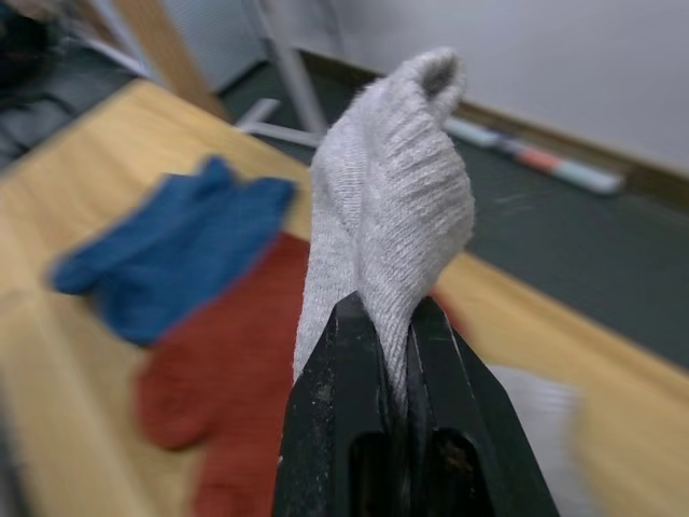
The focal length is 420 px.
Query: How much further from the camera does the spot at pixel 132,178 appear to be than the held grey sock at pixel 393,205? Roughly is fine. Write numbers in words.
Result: Three hundred eighty-six millimetres.
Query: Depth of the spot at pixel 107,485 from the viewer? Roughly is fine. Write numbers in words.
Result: Two hundred forty-seven millimetres.
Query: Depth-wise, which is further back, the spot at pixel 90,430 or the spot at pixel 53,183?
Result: The spot at pixel 53,183.
